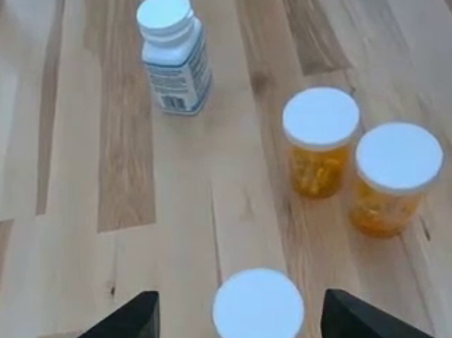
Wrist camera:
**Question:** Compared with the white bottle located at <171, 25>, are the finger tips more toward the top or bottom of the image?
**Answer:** bottom

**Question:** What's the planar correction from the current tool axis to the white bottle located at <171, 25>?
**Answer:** left: 3.1 cm / up: 8.2 cm

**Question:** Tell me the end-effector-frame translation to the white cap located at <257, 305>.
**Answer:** right: 1.7 cm / down: 5.6 cm / forward: 10.4 cm

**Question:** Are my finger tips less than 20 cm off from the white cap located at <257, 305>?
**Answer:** yes

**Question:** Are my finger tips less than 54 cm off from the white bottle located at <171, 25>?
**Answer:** yes

